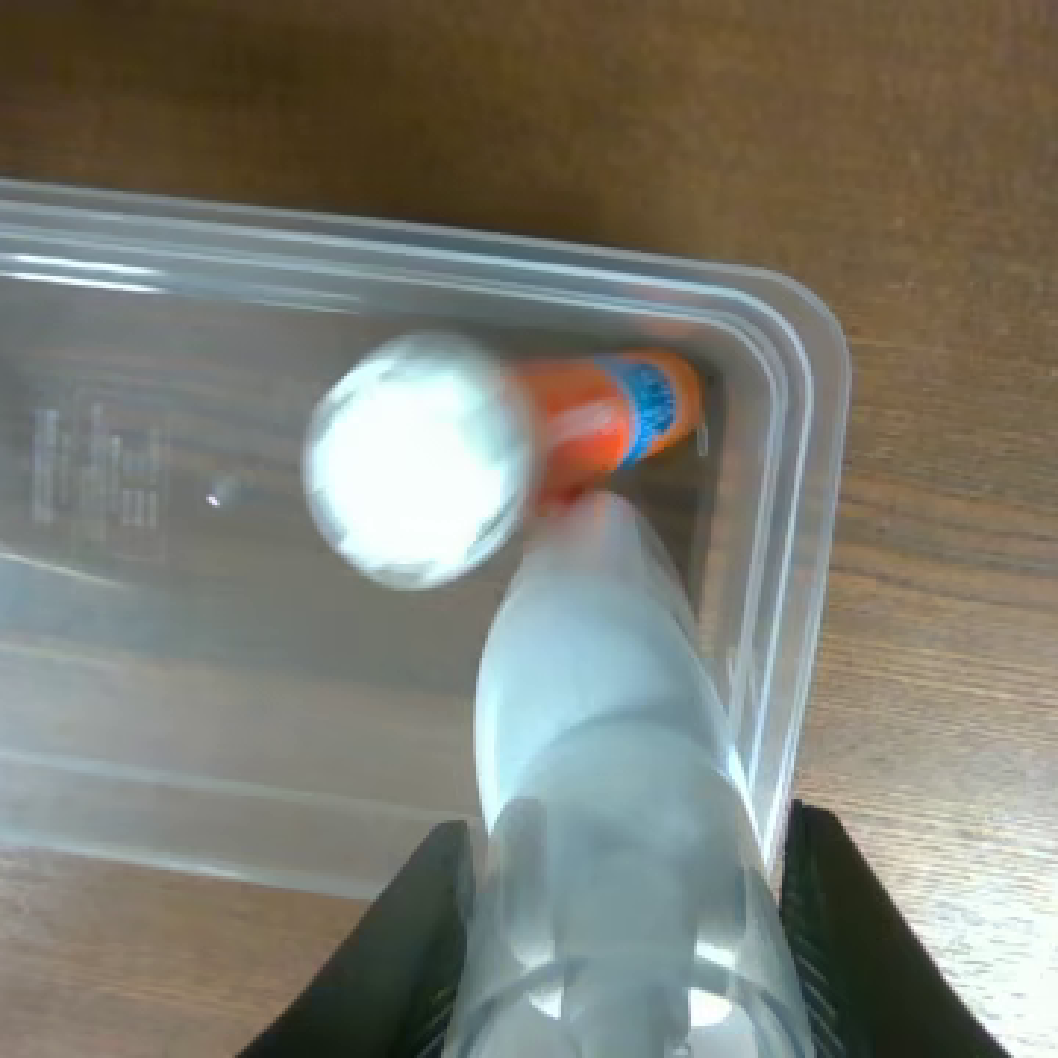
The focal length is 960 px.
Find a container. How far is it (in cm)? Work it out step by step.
Pixel: (22, 633)
Edge pixels: (185, 868), (257, 210)
Size in pixels = √((257 - 185)² + (868 - 210)²) = 662 px
Real size ≈ 20.6 cm
Distance = focal length × real size / size in pixels = 960 × 20.6 / 662 = 29.9 cm
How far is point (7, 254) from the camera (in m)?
0.285
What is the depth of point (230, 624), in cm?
29.4
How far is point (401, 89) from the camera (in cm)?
27.2
